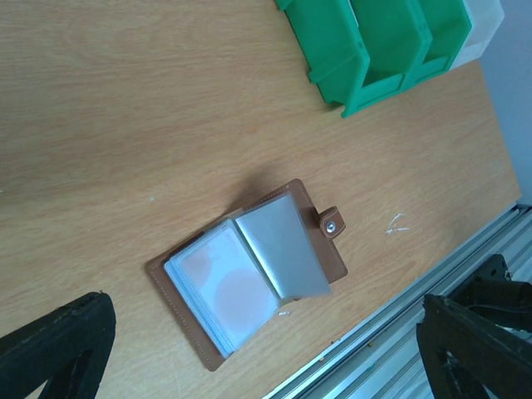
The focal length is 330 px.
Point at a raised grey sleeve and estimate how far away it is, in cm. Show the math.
Position in the image: (283, 249)
Endpoints: (262, 205), (304, 297)
Span in the image = sqrt((304 - 262)**2 + (297 - 205)**2) = 101 px
Physical span ~ 9.0 cm
Depth = focal length * physical span / span in the image = 330 * 9.0 / 101 = 29.4 cm
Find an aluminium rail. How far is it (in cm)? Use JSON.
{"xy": [391, 324], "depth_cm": 38.9}
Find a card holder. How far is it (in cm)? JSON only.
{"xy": [184, 324], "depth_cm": 26.0}
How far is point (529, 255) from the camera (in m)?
0.578
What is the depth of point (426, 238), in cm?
44.3
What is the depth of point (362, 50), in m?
0.310
